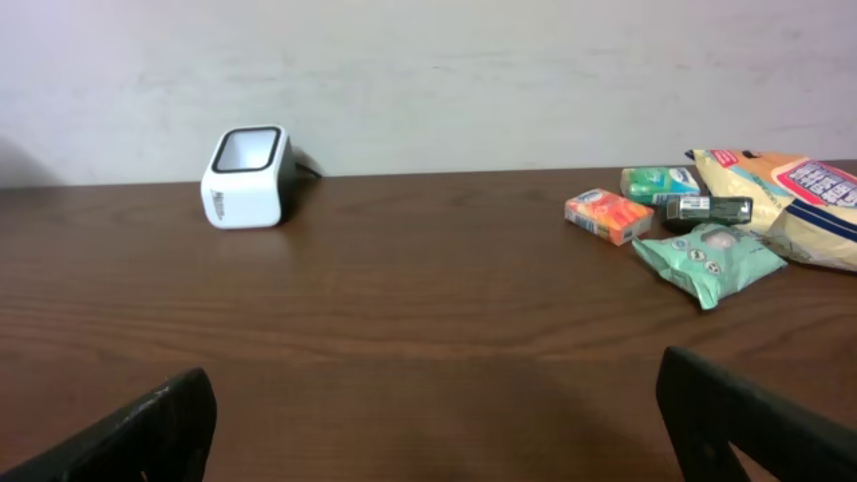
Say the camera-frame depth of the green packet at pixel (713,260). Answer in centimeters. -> 35 cm.
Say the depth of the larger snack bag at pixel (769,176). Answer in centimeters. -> 43 cm.
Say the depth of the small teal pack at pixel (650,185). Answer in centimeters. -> 47 cm.
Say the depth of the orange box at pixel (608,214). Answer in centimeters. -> 43 cm.
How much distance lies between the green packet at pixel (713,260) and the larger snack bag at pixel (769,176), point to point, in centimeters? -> 16 cm.
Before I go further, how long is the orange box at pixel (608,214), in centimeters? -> 8 cm.
